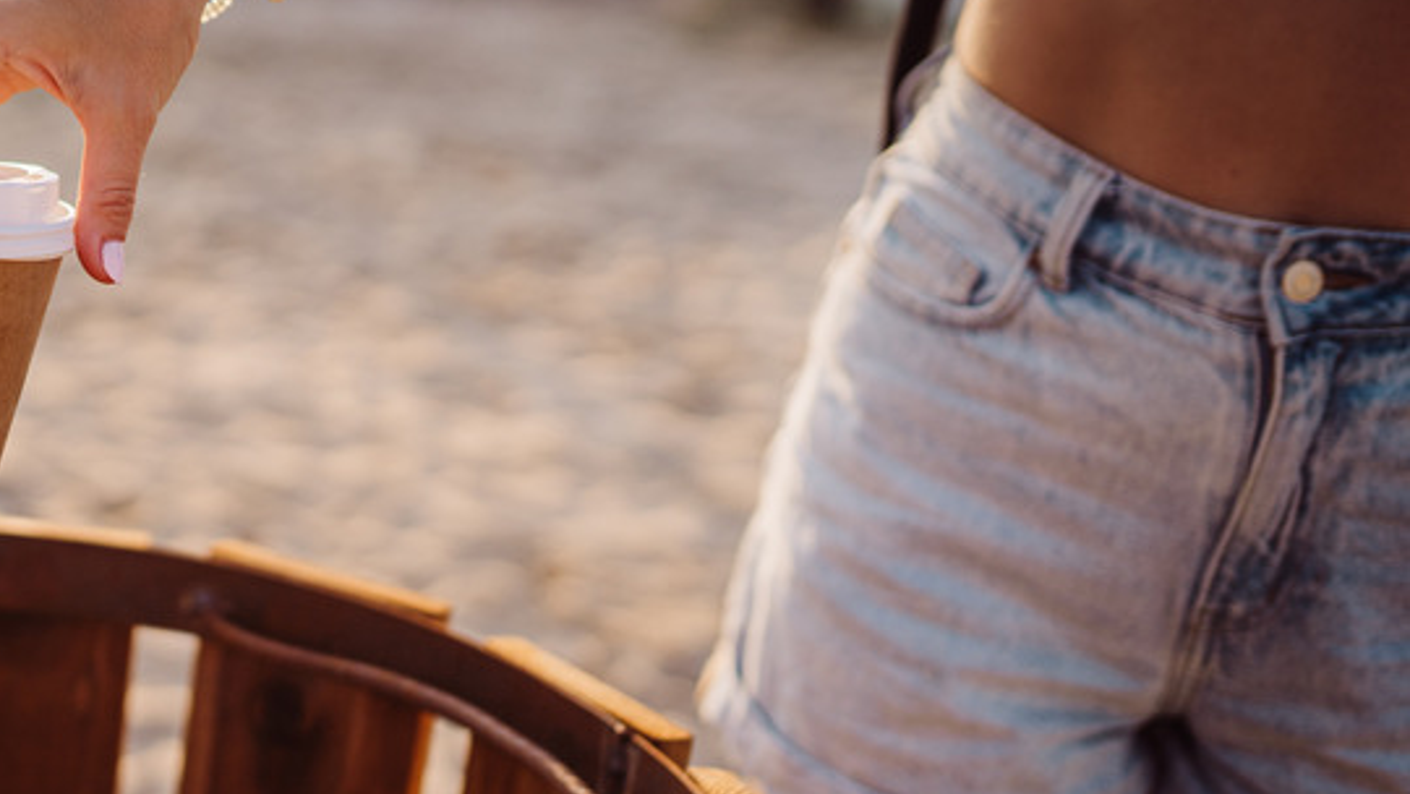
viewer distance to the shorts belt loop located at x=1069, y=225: 84 centimetres
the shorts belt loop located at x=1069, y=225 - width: 1 centimetre
